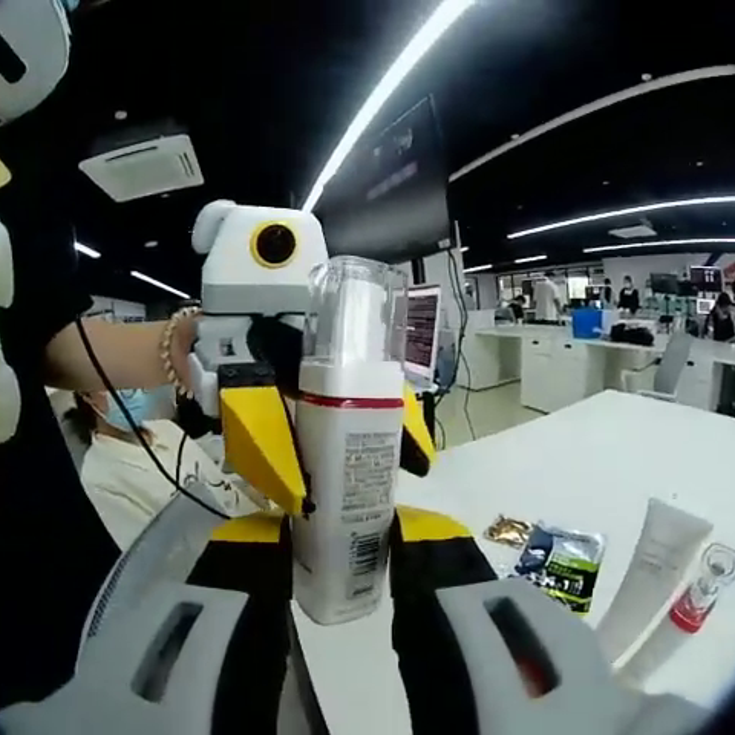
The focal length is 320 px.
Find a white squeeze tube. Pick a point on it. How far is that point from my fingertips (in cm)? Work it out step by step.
Where the fingertips would meet: at (370, 500), depth ≈ 12.8 cm
White squeeze tube: at (352, 378), depth ≈ 8.7 cm
Ahead = object depth - fingertip depth = 8.7 - 12.8 = -4.1 cm
Right of the fingertips ≈ -0.9 cm
Down from the fingertips ≈ -5.3 cm
Distance = √(ahead² + right² + down²) = √((-4.1)² + (-0.9)² + (-5.3)²) = 6.8 cm
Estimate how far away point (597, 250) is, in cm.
433.2
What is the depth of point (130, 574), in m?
0.167
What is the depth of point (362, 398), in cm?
8.8
